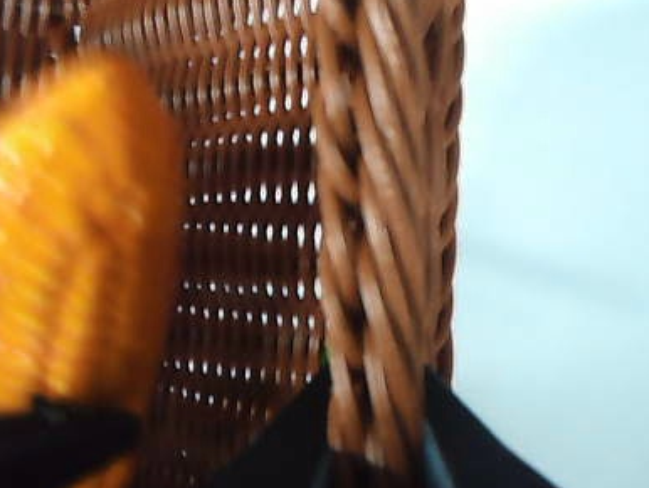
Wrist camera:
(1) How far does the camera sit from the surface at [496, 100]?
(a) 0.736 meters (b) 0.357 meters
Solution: b
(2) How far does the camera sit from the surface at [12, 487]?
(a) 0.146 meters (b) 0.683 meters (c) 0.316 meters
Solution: a
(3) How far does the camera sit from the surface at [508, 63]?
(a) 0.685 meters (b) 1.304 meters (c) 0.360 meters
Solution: c
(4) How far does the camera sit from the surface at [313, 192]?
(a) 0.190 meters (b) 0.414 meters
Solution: a
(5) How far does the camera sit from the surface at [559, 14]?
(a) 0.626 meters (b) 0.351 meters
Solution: b
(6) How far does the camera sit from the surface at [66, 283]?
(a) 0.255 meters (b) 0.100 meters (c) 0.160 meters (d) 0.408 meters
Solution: c
